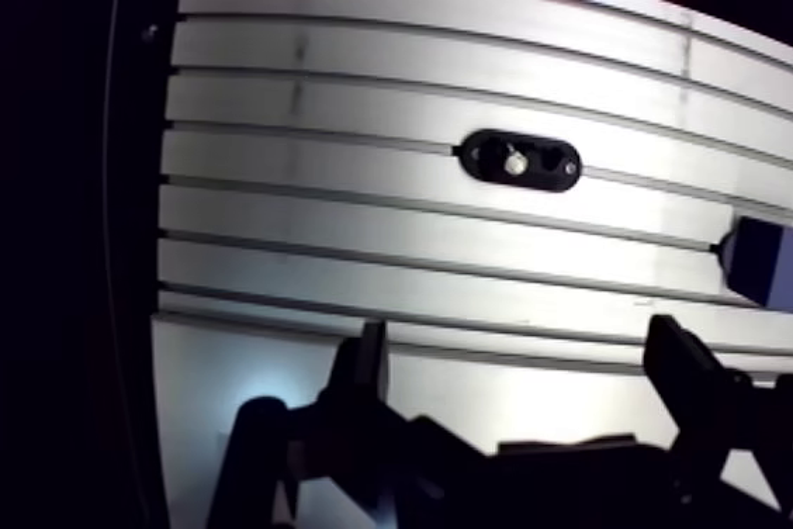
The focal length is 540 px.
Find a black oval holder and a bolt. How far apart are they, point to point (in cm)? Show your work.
Black oval holder: at (556, 166), depth: about 43.9 cm
Bolt: at (513, 161), depth: about 39.7 cm
Gap across the image: about 4.3 cm
Depth gap = 43.9 - 39.7 = 4.2 cm
Distance = sqrt(gap across the image^2 + depth gap^2) = sqrt(4.3^2 + 4.2^2) = 6.0 cm
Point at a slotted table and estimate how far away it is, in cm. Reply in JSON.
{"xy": [311, 225], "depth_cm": 45.9}
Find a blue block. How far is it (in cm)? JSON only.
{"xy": [776, 263], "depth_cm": 40.4}
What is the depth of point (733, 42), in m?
0.426
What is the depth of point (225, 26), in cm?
41.7
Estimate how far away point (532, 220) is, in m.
0.467
